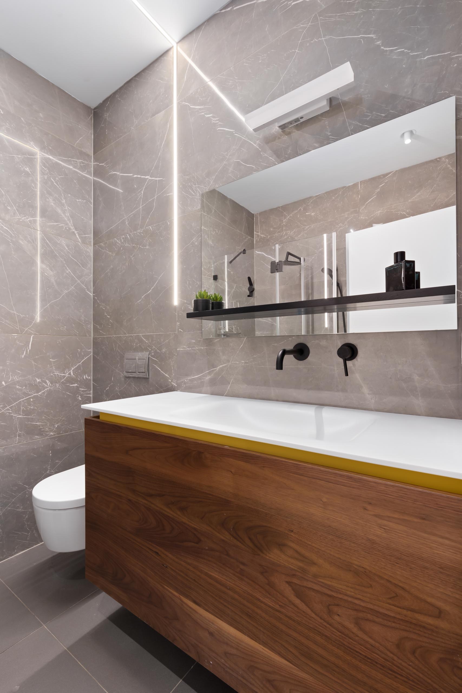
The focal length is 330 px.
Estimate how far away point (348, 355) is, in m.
1.13
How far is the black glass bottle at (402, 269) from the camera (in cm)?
101.1
